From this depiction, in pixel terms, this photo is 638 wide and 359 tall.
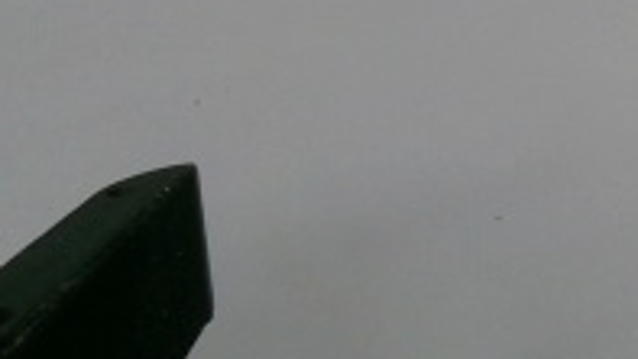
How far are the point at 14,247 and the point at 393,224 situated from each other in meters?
0.105

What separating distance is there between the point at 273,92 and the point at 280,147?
0.029 metres

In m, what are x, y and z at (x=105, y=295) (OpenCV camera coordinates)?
(-0.021, 0.011, 0.075)

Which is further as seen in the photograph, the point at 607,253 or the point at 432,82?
the point at 432,82

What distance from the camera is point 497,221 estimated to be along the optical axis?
20.3 cm

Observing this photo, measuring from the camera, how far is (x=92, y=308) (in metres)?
0.073

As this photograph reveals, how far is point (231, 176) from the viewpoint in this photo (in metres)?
0.227

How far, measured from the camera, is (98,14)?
29.8 centimetres

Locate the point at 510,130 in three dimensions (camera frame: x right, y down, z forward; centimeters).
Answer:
(6.5, -1.6, 23.0)

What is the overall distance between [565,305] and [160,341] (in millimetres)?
127

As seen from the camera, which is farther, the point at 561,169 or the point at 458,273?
the point at 561,169

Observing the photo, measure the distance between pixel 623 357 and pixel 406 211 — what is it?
0.242ft

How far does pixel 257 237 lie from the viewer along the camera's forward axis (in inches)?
8.20

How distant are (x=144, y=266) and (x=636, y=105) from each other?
0.671 ft

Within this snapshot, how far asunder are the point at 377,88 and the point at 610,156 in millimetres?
85

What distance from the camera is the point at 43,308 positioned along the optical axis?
67 millimetres

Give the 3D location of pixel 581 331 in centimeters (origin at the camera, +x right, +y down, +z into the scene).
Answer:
(6.8, 4.0, 17.5)

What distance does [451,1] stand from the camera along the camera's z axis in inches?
11.37

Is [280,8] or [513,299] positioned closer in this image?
[513,299]

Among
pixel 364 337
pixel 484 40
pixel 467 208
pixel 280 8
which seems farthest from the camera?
pixel 280 8

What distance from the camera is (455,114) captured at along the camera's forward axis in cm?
23.9

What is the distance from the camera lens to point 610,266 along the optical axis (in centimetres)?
18.8

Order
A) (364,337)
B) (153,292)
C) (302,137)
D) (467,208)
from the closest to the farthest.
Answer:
(153,292) < (364,337) < (467,208) < (302,137)
